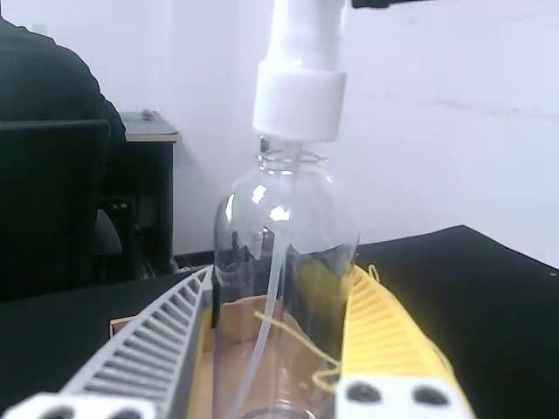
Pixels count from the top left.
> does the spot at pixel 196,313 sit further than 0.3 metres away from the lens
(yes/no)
no
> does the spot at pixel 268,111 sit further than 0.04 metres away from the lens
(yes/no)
yes
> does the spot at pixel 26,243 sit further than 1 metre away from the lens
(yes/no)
no
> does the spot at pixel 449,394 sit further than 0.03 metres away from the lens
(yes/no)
yes
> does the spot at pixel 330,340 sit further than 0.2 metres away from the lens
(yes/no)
no
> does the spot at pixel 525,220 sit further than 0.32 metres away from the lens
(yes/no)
yes
